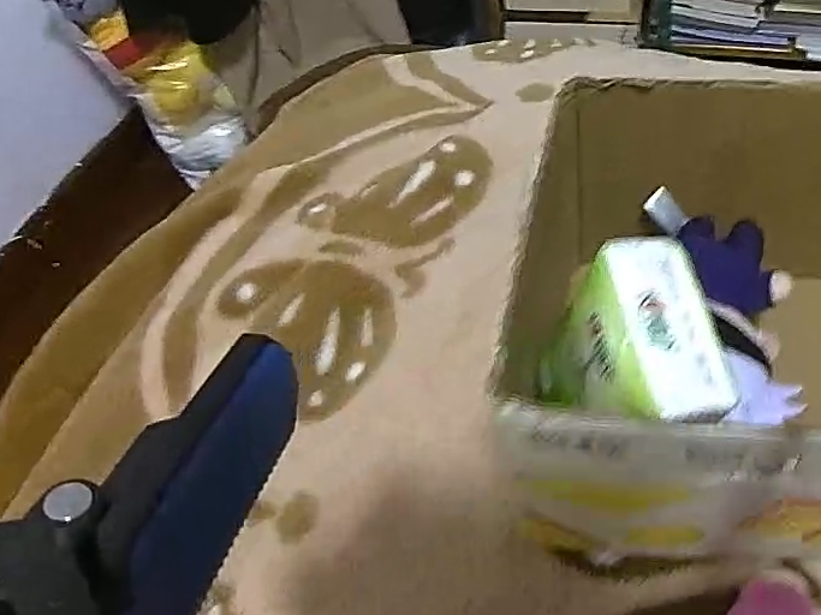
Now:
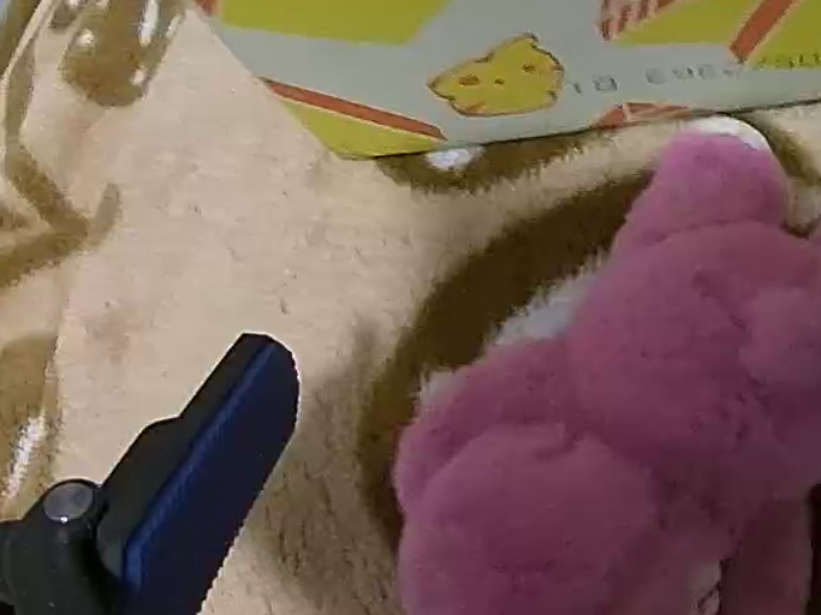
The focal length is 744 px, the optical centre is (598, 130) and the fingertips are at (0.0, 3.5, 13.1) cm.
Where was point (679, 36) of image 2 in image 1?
[775, 531]
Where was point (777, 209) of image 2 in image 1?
out of view
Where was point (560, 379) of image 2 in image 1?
out of view
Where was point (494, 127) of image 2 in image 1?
[641, 549]
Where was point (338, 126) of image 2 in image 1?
[548, 534]
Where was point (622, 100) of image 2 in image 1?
[726, 549]
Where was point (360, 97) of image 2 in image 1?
[575, 528]
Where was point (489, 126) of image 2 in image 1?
[638, 549]
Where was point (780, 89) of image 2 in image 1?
[818, 552]
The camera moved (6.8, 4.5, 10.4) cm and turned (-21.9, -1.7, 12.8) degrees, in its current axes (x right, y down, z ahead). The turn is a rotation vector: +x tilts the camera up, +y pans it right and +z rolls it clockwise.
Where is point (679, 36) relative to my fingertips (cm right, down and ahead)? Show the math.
Match in image 1: (775, 531)
Lens distortion: too large to triangulate
Estimated depth: about 13.7 cm
Right of the camera = (x - centre x) * depth / focal length = (679 - 598) * 13.7 / 744 = 1.5 cm
Down from the camera = (y - centre y) * depth / focal length = (36 - 130) * 13.7 / 744 = -1.7 cm
From the fingertips = (right, down, depth) - fingertips = (1.5, -1.7, 13.7) - (0.0, 3.5, 13.1) = (1.5, -5.2, 0.6) cm
Between the fingers? no
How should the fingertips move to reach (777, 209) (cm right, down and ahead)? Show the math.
Match in image 1: out of view, so can't triangulate
Estimated depth: about 13.7 cm
Right of the camera = (x - centre x) * depth / focal length = (777 - 598) * 13.7 / 744 = 3.3 cm
Down from the camera = (y - centre y) * depth / focal length = (209 - 130) * 13.7 / 744 = 1.5 cm
From the fingertips = (right, down, depth) - fingertips = (3.3, 1.5, 13.7) - (0.0, 3.5, 13.1) = (3.3, -2.0, 0.6) cm
Between the fingers? maybe
